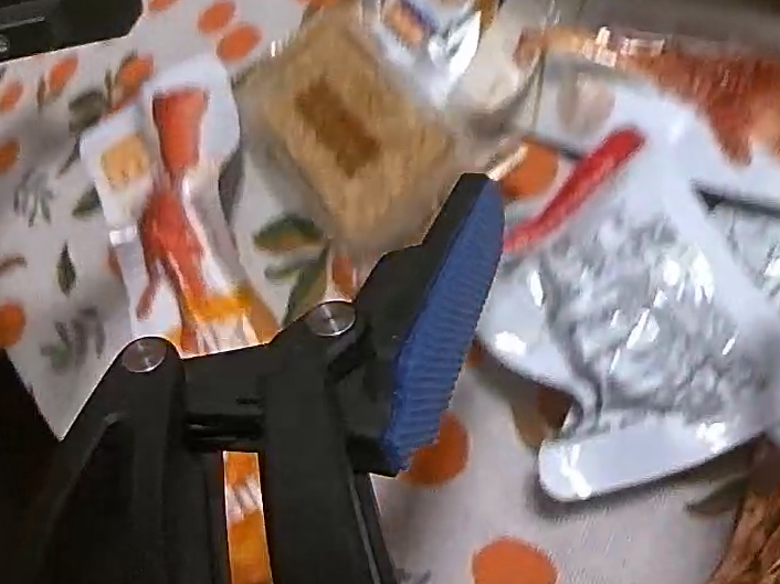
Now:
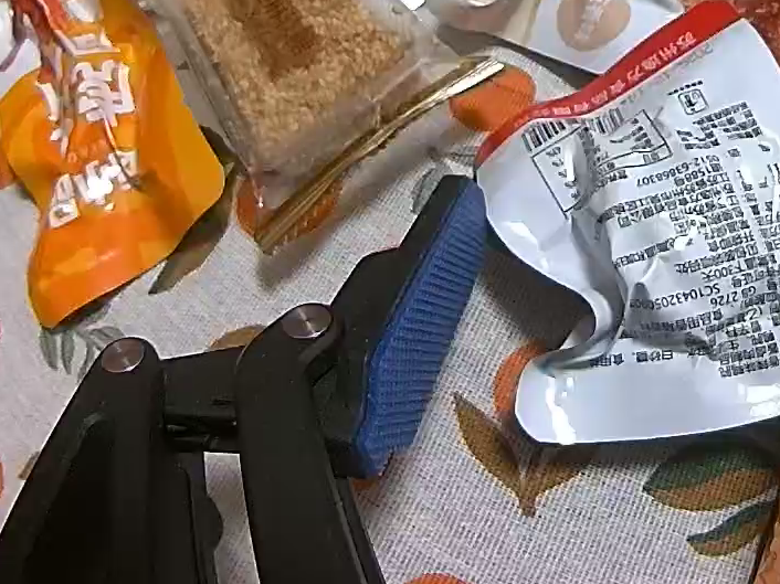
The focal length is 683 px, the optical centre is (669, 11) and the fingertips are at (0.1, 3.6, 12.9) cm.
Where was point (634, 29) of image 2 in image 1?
[618, 114]
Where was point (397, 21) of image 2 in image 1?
[438, 121]
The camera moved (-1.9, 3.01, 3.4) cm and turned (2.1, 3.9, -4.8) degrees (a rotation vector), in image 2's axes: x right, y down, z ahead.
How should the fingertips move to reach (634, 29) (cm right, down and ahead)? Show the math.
Same point in image 1: (618, 114)
Lens distortion: small
With the camera's turn undone = (618, 114) rotated by (-2.1, -3.9, 4.8) degrees = (561, 134)
Parallax in y = 134 - 29 = 105 px
Pixels from centre = 134 - 11 = 123 px
Depth = (focal length * move down - pixels from centre * move ahead) / parallax = (683 * 3.01 - 123 * 3.4) / 105 = (2055.83 - 418.2) / 105 = 1637.63 / 105 = 15.6 cm
Right of the camera = (x - centre x) * depth / focal length = (634 - 669) * 15.6 / 683 = -0.8 cm
Down from the camera = (y - centre y) * depth / focal length = (29 - 11) * 15.6 / 683 = 0.4 cm
From the fingertips = (right, down, depth) - fingertips = (-0.8, 0.4, 15.6) - (0.1, 3.6, 12.9) = (-0.9, -3.2, 2.7) cm
Is that point where the fingertips would close? no
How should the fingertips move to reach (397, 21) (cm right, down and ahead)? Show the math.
Same point in image 1: (438, 121)
Lens distortion: small
With the camera's turn undone = (438, 121) rotated by (-2.1, -3.9, 4.8) degrees = (373, 128)
Parallax in y = 128 - 21 = 107 px
Pixels from centre = 128 - 11 = 117 px
Depth = (focal length * move down - pixels from centre * move ahead) / parallax = (683 * 3.01 - 117 * 3.4) / 107 = (2055.83 - 397.8) / 107 = 1658.03 / 107 = 15.5 cm
Right of the camera ≈ -6.6 cm
Down from the camera ≈ 0.3 cm
From the fingertips = (right, down, depth) - fingertips = (-6.6, 0.3, 15.5) - (0.1, 3.6, 12.9) = (-6.7, -3.3, 2.6) cm
Is that point where the fingertips would close? no
